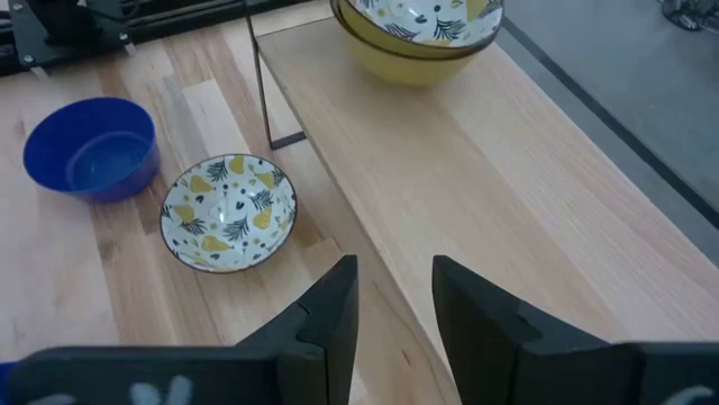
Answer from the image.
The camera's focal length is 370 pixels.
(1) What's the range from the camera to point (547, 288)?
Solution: 21.9 cm
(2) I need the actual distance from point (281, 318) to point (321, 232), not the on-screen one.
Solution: 31.7 cm
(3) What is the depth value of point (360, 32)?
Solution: 23.3 cm
